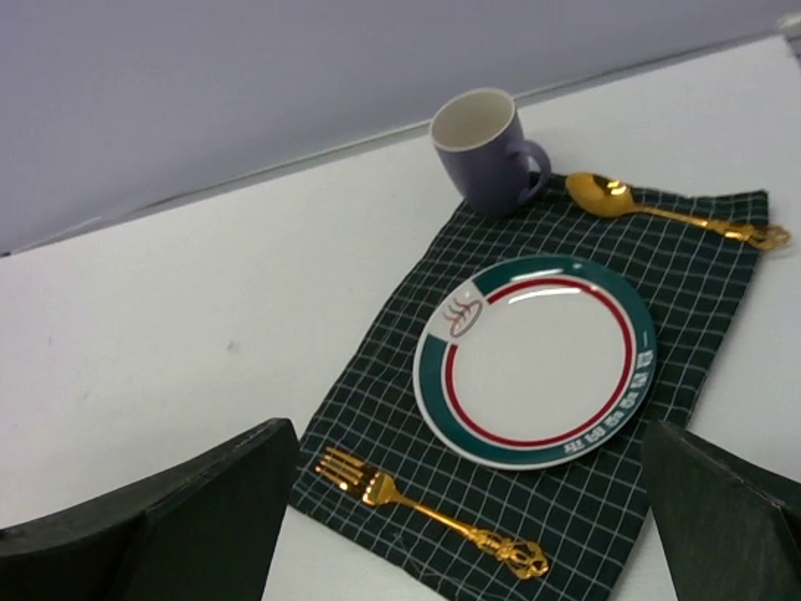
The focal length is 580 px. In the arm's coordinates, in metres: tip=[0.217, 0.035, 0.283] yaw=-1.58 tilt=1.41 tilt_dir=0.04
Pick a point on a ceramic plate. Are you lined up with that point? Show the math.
Ceramic plate: pixel (537, 360)
Where the gripper would land if it went straight down: (599, 593)
Error right in the image ≈ -0.031 m
Error up in the image ≈ 0.184 m
Image right, in the arm's axes = (cos(yaw), sin(yaw)) = (cos(-1.58), sin(-1.58)) = (-0.009, -1.000)
Image up, in the arm's axes = (-sin(yaw), cos(yaw)) = (1.000, -0.009)
Move = error right * image right + error up * image up = -0.031 * (-0.009, -1.000) + 0.184 * (1.000, -0.009) = (0.184, 0.029) m
New position = tip + move = (0.217, 0.035) + (0.184, 0.029) = (0.401, 0.064) m
Distance to move = sqrt(0.184^2 + 0.029^2) = 0.186 m
Lined up (within 0.02 m)? 0.186 >= 0.02, so no
